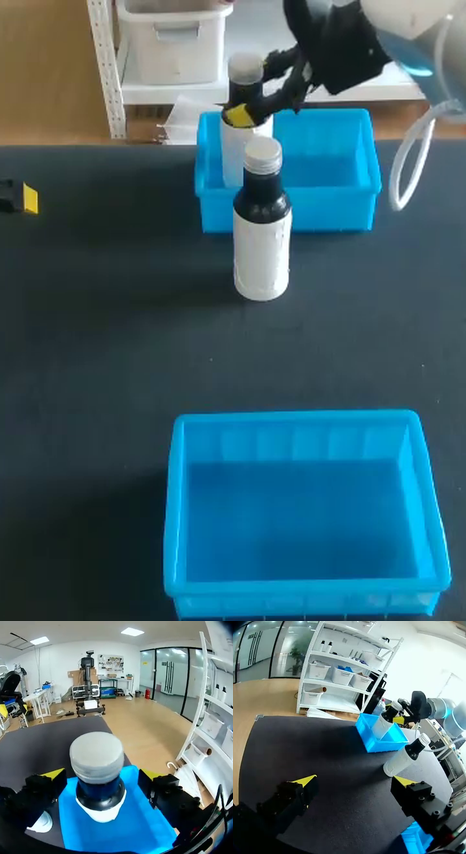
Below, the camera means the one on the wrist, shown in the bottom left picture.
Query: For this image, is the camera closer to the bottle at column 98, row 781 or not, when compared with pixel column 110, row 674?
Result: Yes
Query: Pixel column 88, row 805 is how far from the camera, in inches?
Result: Estimated at 3 in.
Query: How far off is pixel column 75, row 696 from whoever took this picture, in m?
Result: The depth is 3.15 m.
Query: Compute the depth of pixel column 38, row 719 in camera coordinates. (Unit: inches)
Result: About 85 in from the camera.
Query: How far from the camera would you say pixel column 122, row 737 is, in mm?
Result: The depth is 1753 mm.
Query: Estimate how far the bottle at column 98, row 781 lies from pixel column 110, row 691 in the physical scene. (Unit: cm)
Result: ~413 cm
